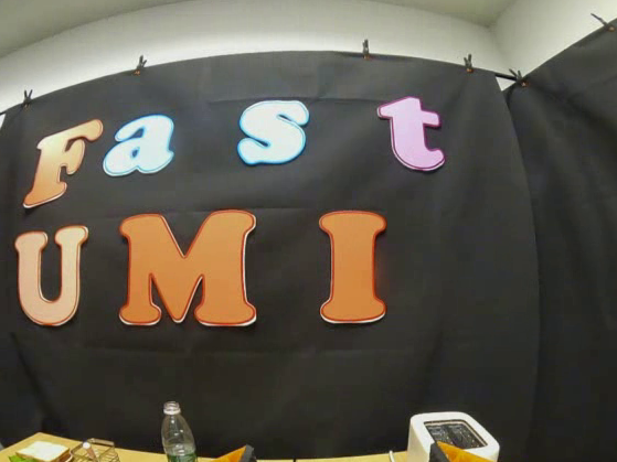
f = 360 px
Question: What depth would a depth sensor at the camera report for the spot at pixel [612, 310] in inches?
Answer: 25.5 inches

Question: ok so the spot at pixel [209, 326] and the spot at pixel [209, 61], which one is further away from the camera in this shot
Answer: the spot at pixel [209, 61]

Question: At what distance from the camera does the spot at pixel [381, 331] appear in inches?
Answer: 34.4 inches

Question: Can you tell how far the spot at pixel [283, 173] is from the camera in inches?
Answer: 39.3 inches

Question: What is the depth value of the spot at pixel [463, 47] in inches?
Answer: 52.8 inches

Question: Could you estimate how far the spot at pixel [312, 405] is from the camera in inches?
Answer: 32.0 inches

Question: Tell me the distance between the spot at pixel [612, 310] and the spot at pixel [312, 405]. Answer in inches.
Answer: 34.1 inches

